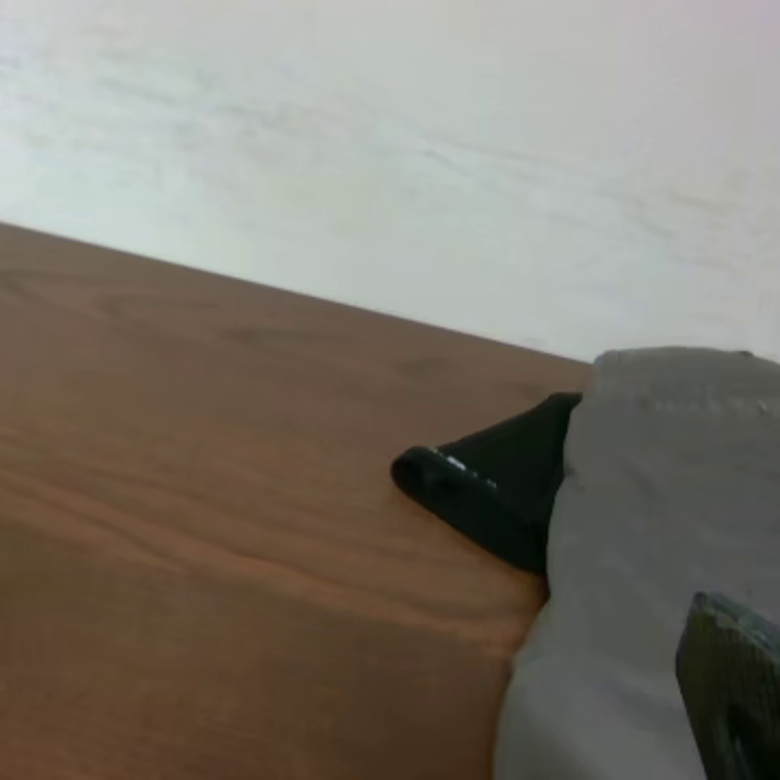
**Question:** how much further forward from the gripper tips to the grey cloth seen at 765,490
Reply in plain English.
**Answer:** The remaining forward travel before the fingers are even with the grey cloth seen at 765,490 is 24.8 centimeters.

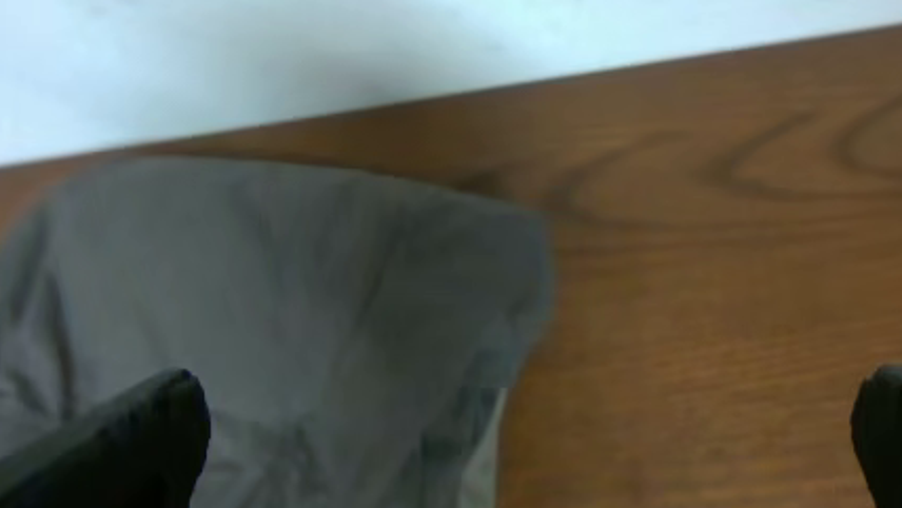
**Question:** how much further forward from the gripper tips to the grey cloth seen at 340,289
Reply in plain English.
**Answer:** The remaining forward travel before the fingers are even with the grey cloth seen at 340,289 is 21.4 centimeters.

